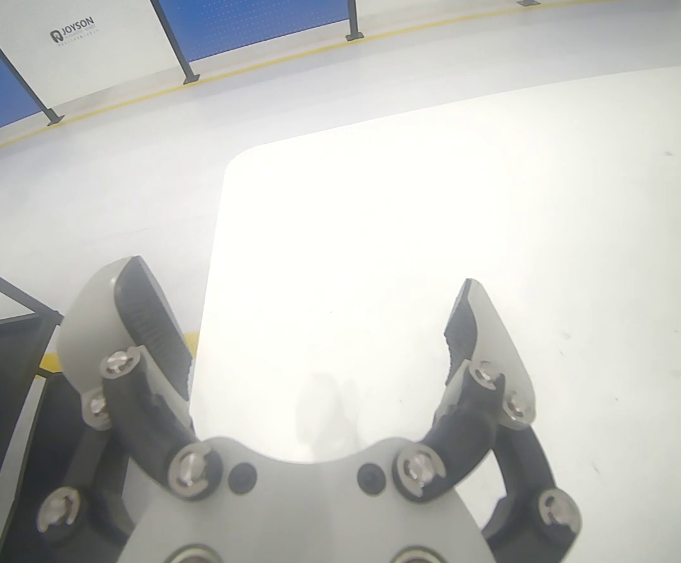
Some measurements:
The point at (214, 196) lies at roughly 1.60 metres from the camera.
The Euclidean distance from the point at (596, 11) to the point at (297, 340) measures 3.49 metres.
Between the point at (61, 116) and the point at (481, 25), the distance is 3.93 metres.
